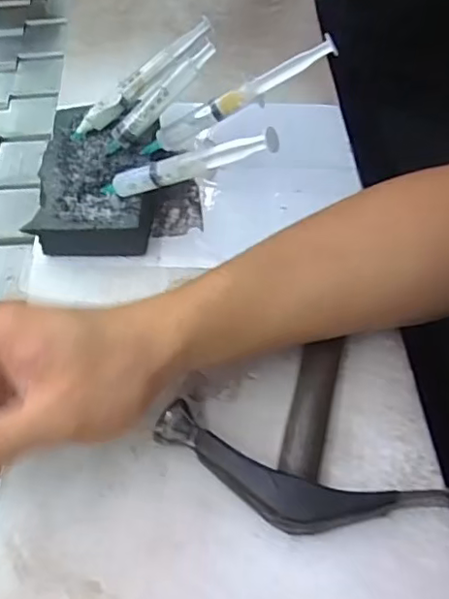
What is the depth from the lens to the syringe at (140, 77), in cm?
45.3
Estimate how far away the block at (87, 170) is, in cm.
45.1
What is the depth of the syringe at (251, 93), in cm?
41.2
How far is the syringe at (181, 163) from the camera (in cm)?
38.6
